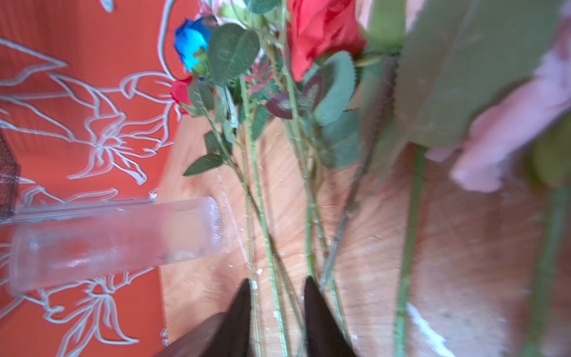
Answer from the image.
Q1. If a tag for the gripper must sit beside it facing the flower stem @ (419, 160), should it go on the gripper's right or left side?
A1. right

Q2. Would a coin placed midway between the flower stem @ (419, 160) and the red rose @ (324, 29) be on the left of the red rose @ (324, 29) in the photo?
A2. no

